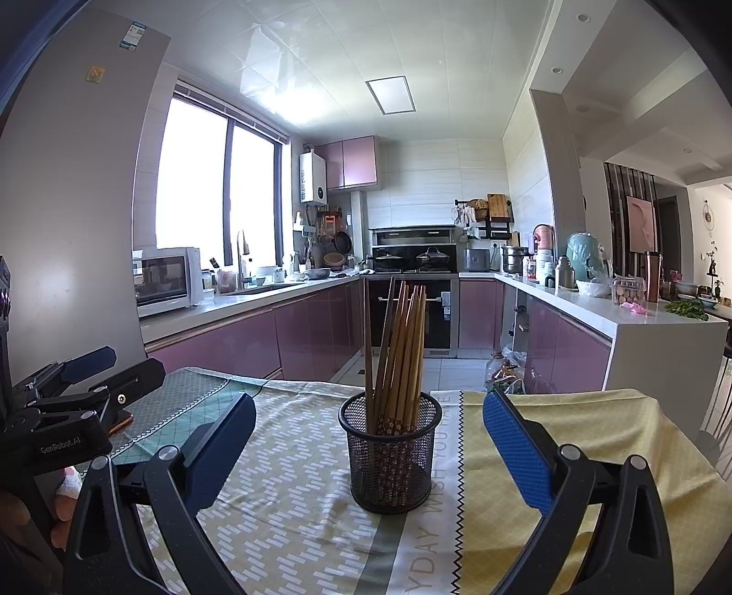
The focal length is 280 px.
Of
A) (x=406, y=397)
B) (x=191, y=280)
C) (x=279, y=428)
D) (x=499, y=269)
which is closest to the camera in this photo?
(x=406, y=397)

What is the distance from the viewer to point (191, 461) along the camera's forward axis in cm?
6.4

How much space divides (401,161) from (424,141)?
0.368 metres

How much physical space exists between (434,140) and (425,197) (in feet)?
2.346

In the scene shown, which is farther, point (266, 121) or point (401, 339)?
point (266, 121)

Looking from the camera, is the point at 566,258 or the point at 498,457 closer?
the point at 498,457

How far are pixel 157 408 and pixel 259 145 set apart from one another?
251.3 centimetres

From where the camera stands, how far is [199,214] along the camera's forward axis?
60.23 inches

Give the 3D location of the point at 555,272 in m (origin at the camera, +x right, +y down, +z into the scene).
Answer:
(0.945, -0.226, 1.178)

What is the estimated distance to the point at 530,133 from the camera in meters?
1.538

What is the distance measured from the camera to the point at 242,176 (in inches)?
76.53

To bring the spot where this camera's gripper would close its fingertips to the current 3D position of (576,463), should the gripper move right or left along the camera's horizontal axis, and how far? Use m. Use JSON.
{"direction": "right", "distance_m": 0.060}

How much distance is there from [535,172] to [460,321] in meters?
1.456

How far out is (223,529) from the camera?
18.0 centimetres

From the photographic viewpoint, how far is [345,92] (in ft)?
5.464

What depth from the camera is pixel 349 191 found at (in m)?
2.935

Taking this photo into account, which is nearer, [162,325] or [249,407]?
[249,407]

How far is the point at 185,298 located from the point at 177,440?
2.734 feet

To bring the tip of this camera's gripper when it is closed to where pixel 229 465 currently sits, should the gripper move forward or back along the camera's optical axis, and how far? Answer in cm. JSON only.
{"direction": "back", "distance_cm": 4.8}

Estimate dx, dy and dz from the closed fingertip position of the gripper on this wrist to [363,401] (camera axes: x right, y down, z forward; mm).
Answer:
(-6, 46, 138)

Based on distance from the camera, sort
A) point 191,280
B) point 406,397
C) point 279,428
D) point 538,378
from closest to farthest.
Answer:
point 406,397
point 279,428
point 191,280
point 538,378

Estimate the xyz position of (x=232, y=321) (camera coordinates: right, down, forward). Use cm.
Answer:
(-54.2, 1.7, 103.6)

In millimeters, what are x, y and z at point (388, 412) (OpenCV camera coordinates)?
(19, 89, 252)

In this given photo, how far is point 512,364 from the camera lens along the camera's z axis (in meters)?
1.523

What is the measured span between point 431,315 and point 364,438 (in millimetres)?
2375

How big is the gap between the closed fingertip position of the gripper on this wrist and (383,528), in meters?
0.166

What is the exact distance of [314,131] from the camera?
7.692 feet
